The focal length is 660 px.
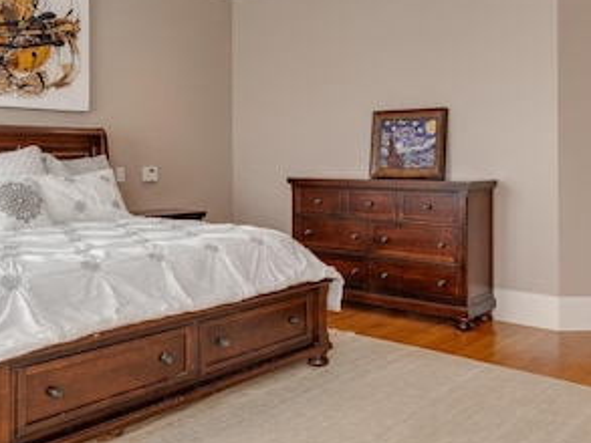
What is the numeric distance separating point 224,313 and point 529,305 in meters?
2.41

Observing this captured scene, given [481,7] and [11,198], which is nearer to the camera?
[11,198]

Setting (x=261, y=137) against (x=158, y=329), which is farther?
(x=261, y=137)

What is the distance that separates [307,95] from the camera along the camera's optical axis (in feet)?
18.6

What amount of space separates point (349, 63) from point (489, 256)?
1.93 m

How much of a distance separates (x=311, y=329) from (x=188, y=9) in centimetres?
337

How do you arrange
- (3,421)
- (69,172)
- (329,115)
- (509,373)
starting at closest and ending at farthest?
1. (3,421)
2. (509,373)
3. (69,172)
4. (329,115)

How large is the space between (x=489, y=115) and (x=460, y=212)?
810 mm

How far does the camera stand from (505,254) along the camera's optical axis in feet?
15.3

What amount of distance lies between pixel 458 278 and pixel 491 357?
2.14 ft

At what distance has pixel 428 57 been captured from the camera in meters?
4.90

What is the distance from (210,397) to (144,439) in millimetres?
471

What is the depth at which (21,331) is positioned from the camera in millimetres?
2308

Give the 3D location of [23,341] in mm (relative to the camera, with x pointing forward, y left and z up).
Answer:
(2290, 925, -399)

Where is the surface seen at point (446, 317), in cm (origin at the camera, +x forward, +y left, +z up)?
(447, -100, -62)

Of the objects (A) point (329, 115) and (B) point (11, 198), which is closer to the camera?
(B) point (11, 198)

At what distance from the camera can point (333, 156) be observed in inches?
218

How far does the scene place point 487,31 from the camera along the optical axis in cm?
457

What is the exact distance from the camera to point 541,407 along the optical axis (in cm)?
308

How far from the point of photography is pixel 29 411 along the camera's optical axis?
2404mm

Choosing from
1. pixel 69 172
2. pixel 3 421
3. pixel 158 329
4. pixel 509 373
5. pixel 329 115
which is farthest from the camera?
pixel 329 115

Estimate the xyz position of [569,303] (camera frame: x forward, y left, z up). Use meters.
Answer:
(4.43, -1.80, -0.52)

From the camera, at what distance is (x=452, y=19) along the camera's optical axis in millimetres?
4726
